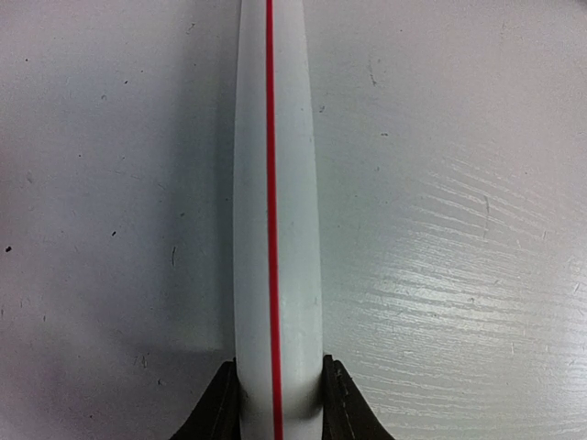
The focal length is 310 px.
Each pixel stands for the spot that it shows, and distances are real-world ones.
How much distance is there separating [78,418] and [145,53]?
17.0 cm

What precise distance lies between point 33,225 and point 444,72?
0.198 m

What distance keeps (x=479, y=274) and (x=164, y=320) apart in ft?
0.380

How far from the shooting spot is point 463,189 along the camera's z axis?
0.105m

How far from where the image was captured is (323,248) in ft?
0.342

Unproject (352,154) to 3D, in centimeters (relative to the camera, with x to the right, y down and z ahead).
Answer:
(2.4, -2.2, 11.0)

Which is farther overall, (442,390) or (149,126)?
(149,126)

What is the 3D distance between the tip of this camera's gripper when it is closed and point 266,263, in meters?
0.037

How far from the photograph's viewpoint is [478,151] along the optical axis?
0.107 m

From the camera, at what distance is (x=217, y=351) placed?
0.099 m

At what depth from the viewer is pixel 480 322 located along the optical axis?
0.312 ft

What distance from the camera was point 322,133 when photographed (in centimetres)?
11.2

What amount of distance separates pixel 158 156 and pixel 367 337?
0.335ft

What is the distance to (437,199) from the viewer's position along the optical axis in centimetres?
10.5

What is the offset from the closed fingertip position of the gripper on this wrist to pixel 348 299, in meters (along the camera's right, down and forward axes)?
(0.021, -0.023, 0.007)

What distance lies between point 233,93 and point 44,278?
115 millimetres

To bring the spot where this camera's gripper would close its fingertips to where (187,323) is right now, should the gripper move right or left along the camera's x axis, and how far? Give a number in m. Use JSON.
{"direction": "left", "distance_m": 0.035}

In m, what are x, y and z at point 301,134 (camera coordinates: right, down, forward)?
(0.005, -0.028, 0.106)

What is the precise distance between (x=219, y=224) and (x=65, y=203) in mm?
74

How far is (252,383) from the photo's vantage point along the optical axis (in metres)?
0.081

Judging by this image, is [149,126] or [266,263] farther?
[149,126]

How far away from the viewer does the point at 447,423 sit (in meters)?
0.089

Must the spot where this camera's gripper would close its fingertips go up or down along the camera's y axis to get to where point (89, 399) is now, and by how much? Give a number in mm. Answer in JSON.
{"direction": "down", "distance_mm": 26}

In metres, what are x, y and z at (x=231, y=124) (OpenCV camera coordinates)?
(-0.021, -0.034, 0.115)

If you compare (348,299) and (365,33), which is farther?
(365,33)
